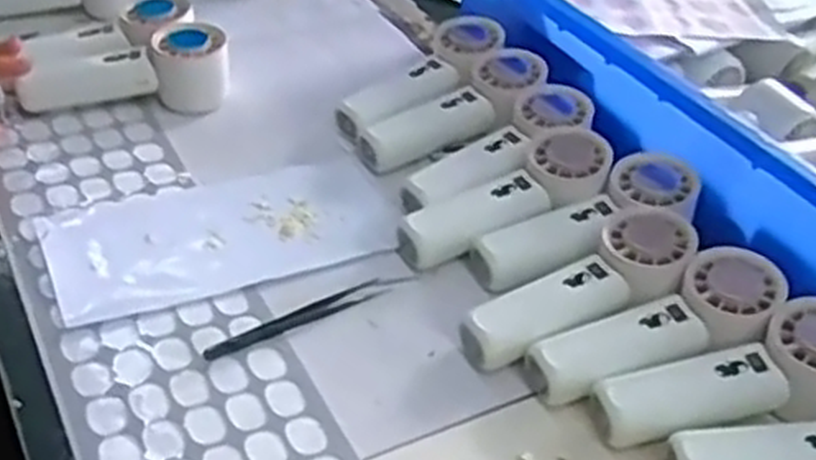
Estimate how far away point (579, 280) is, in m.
0.532
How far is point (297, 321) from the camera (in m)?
0.560
